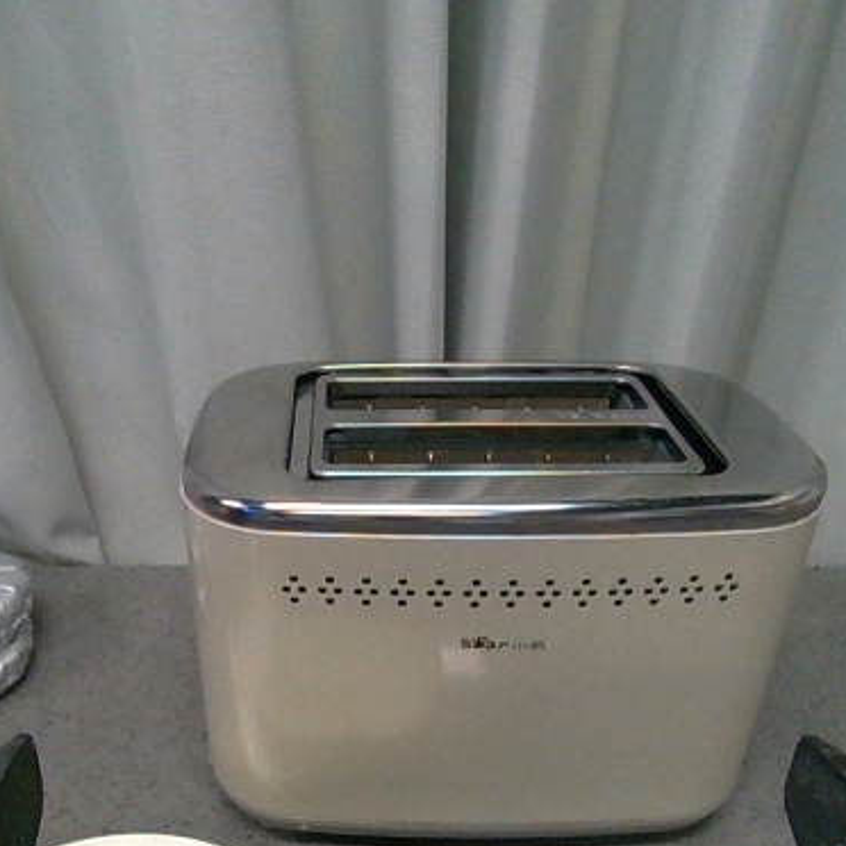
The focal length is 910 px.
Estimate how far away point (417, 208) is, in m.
0.51
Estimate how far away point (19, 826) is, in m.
0.09
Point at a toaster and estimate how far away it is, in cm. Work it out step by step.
Location: (494, 590)
Edge pixels: (196, 599), (790, 599)
Span in the image = 790 - 196 = 594 px
Actual span ≈ 23.0 cm
Distance = focal length · actual span / span in the image = 910 · 23.0 / 594 = 35.2 cm
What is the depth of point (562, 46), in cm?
46.8
